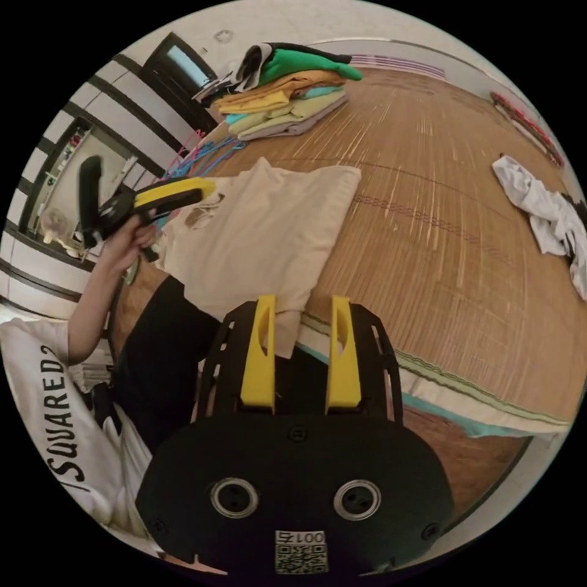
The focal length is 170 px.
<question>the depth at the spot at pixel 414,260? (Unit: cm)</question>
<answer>Close to 19.7 cm.</answer>
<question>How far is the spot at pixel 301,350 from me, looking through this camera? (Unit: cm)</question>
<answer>21.9 cm from the camera.</answer>
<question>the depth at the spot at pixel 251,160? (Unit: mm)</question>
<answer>It's about 399 mm away.</answer>
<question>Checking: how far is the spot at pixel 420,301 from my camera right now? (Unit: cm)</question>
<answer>It's about 18.3 cm away.</answer>
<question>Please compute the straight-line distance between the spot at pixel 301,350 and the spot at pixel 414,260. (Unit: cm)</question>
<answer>Somewhere around 19.9 cm.</answer>
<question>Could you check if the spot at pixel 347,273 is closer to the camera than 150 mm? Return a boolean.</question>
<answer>false</answer>
